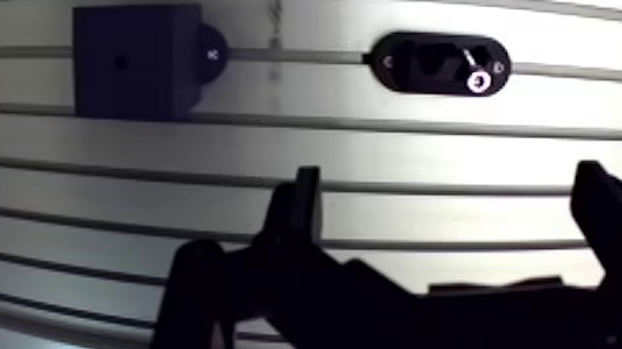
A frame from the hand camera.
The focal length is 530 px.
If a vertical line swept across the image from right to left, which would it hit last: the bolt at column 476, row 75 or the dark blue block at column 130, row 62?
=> the dark blue block
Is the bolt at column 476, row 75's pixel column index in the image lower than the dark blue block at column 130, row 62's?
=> no
